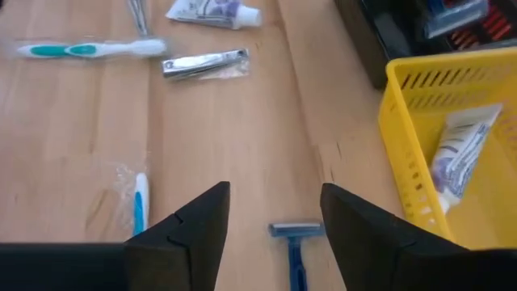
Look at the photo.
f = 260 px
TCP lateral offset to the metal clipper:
left by 6 cm
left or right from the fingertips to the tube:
right
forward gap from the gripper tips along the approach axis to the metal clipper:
16 cm
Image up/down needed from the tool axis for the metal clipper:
up
